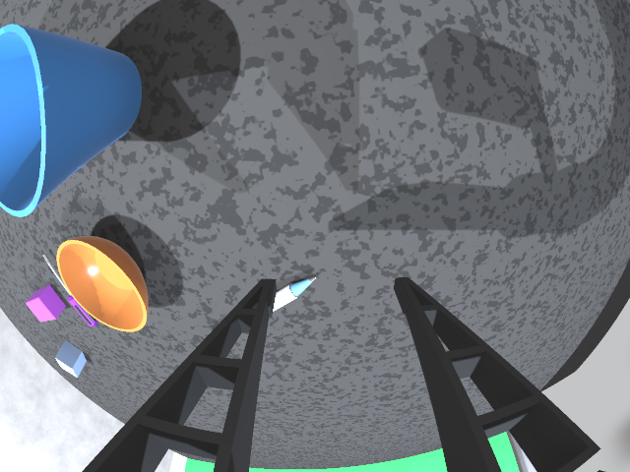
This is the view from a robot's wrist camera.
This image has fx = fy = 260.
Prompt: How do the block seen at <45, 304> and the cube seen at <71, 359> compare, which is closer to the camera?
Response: block

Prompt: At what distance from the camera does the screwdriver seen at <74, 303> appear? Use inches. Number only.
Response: 7.2

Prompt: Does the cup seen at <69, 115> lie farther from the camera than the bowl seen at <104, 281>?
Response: no

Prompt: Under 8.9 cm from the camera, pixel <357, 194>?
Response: no

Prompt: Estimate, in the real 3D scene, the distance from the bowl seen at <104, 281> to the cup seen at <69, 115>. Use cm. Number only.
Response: 17.3

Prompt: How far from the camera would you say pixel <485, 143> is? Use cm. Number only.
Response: 12.9

